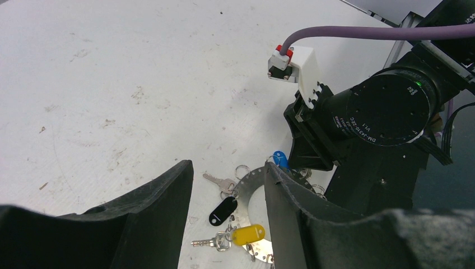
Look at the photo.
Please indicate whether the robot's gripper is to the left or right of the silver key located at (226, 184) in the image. Right.
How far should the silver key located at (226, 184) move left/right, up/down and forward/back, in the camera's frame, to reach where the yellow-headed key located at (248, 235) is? 3.1 centimetres to the right / 6.3 centimetres down / 3.5 centimetres back.
